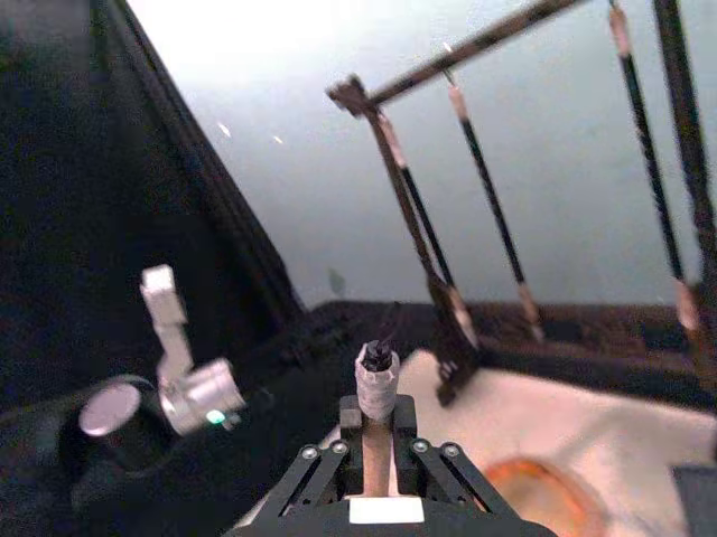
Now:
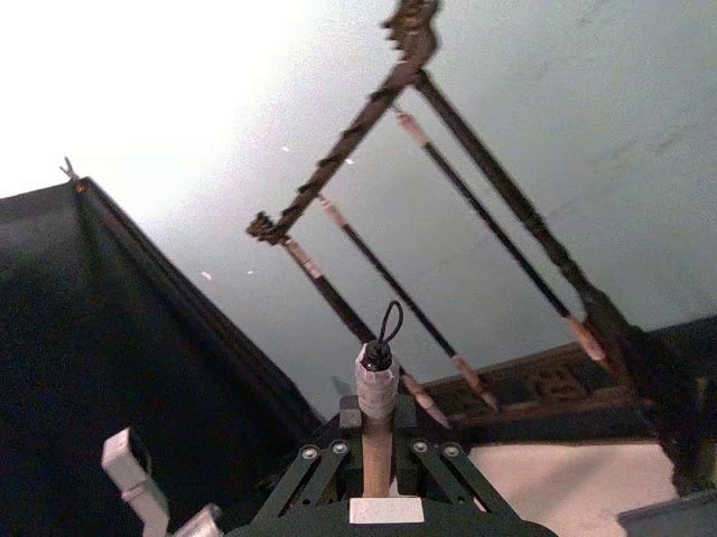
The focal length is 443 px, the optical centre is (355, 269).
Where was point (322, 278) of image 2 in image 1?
[406, 169]
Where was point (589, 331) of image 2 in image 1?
[694, 299]
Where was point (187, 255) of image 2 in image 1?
[209, 104]
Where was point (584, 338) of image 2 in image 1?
[686, 304]
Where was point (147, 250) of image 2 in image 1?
[163, 85]
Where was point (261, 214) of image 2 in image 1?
[354, 77]
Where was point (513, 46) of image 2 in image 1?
out of view
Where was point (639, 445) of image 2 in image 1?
[670, 408]
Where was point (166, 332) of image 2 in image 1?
[169, 180]
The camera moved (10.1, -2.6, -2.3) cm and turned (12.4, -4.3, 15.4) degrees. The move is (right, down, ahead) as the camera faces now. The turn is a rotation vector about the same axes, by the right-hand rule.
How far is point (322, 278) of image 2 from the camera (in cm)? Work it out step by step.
Same point in image 1: (406, 169)
Lens distortion: small
With the camera's turn undone = (406, 169) rotated by (-12.4, 4.3, -15.4) degrees = (423, 251)
Parallax in x = 423 - 322 = 101 px
Pixels from centre = 423 - 355 = 68 px
Depth = (focal length * move right - pixels from centre * move ahead) / parallax = (443 * 10.1 - 68 * (-2.3)) / 101 = (4474.3 - (-156.4)) / 101 = 4630.7 / 101 = 45.8 cm
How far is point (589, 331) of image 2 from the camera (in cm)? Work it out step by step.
Same point in image 1: (694, 299)
Lens distortion: small
With the camera's turn undone = (694, 299) rotated by (-12.4, 4.3, -15.4) degrees = (765, 297)
Parallax in x = 765 - 589 = 176 px
Pixels from centre = 765 - 355 = 410 px
Depth = (focal length * move right - pixels from centre * move ahead) / parallax = (443 * 10.1 - 410 * (-2.3)) / 176 = (4474.3 - (-943)) / 176 = 5417.3 / 176 = 30.8 cm
